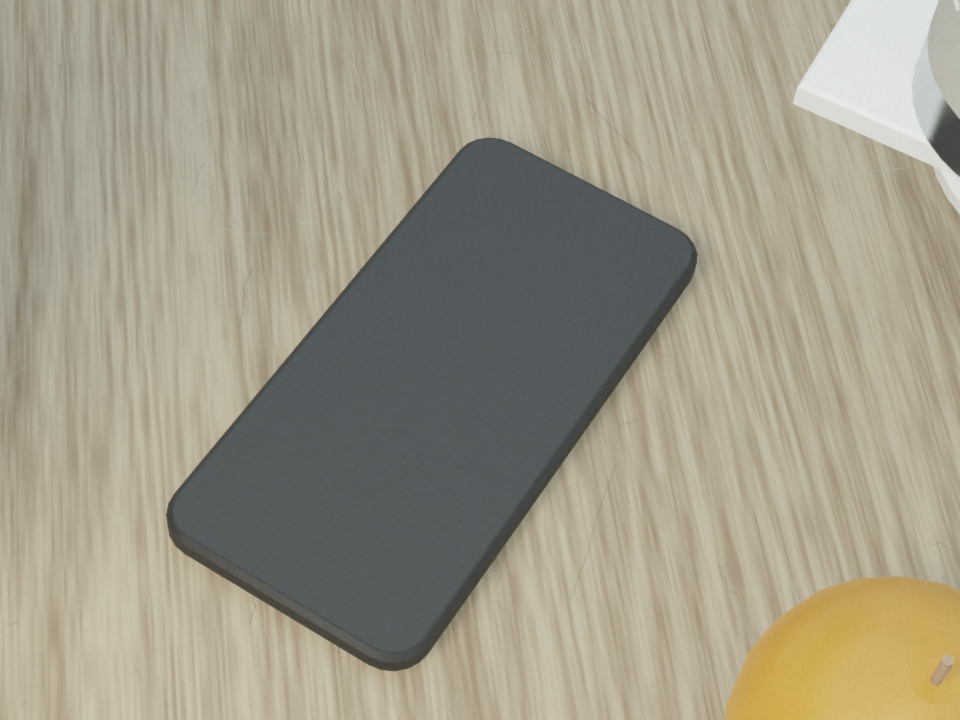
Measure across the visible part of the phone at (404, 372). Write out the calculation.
Real size ≈ 7.8 cm
Edges: (323, 315), (552, 476)
Size in pixels = √((552 − 323)² + (476 − 315)²) = 280 px
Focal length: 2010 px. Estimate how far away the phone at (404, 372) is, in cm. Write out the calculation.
Depth = focal length × real size ÷ size in pixels = 2010 × 7.8 ÷ 280 = 56.0 cm
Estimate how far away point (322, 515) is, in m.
0.514
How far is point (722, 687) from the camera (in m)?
0.503
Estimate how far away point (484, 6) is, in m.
0.628
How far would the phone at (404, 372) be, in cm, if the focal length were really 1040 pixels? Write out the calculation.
Depth = focal length × real size ÷ size in pixels = 1040 × 7.8 ÷ 280 = 29.0 cm
